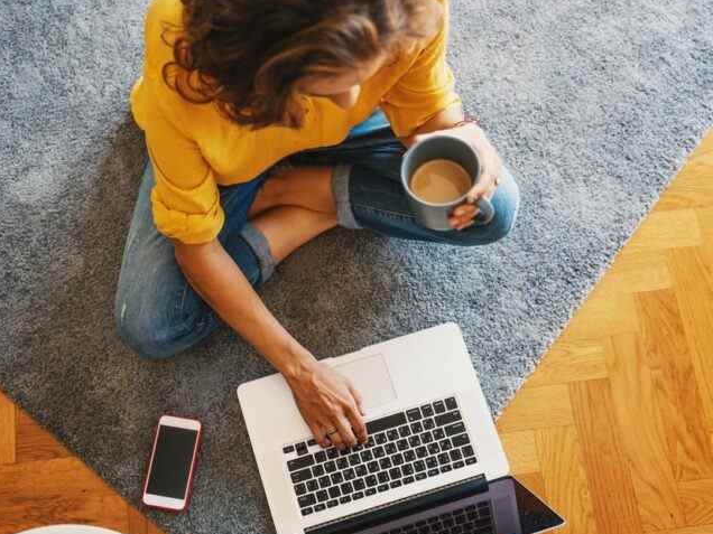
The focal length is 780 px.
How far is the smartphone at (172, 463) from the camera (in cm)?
122.7
